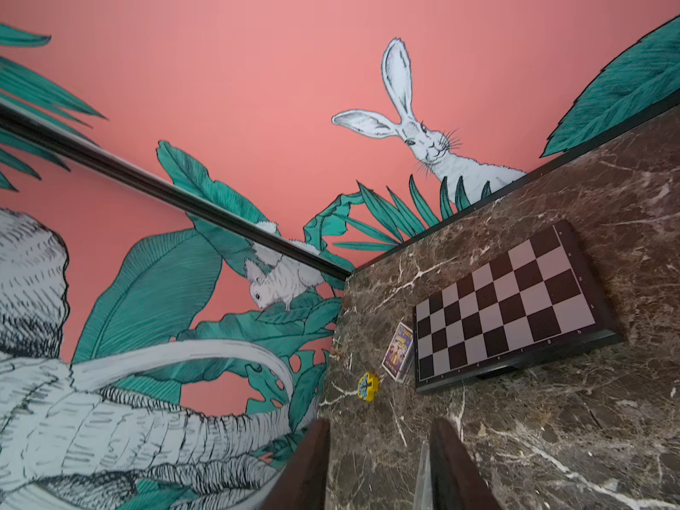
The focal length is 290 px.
**Question:** Relative to the gripper, is the chessboard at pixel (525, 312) on the left? Yes or no?
**Answer:** no

**Question:** How far does the TCP still need to travel forward to reach the level of the chessboard? Give it in centimeters.
**Answer:** 22.9 cm

